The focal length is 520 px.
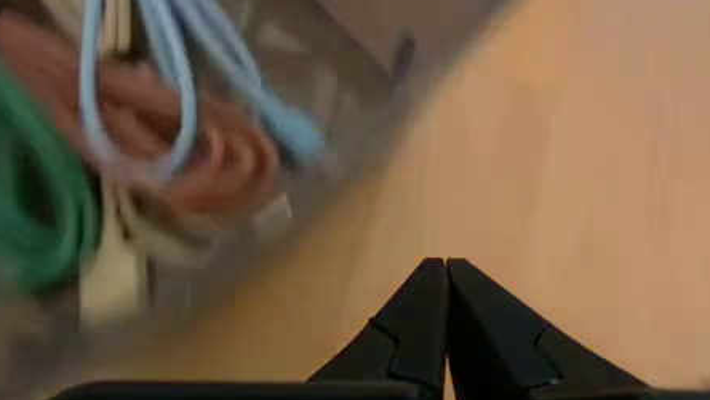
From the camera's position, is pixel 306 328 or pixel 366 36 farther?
pixel 366 36

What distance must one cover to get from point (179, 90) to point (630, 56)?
6.19 inches

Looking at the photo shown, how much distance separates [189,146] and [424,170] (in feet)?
0.234

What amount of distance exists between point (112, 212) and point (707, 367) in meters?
0.181

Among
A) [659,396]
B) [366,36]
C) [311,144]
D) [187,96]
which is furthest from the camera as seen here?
[366,36]

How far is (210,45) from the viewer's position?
148mm

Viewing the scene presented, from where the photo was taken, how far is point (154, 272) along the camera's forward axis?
0.148 meters

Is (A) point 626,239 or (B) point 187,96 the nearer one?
(B) point 187,96

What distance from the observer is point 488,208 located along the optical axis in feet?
0.535

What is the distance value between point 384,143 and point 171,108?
0.211 ft

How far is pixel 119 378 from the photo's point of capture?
0.462 ft

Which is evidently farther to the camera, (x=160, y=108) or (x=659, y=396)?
(x=160, y=108)

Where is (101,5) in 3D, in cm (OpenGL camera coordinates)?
(-7.0, 5.4, -14.6)

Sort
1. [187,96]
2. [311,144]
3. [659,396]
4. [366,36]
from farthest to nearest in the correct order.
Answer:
1. [366,36]
2. [311,144]
3. [187,96]
4. [659,396]

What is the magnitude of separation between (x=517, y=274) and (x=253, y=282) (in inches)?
3.13

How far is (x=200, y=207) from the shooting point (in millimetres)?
140

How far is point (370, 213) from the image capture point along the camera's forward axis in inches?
6.27

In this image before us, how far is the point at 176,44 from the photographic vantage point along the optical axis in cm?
14.0

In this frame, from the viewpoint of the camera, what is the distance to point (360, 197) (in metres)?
0.161

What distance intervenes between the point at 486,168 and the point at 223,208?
8.3 cm

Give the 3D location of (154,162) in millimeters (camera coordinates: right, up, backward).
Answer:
(-50, 10, -134)

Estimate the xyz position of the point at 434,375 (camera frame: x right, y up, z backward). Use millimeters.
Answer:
(9, -21, -61)

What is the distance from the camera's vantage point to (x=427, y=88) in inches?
6.82
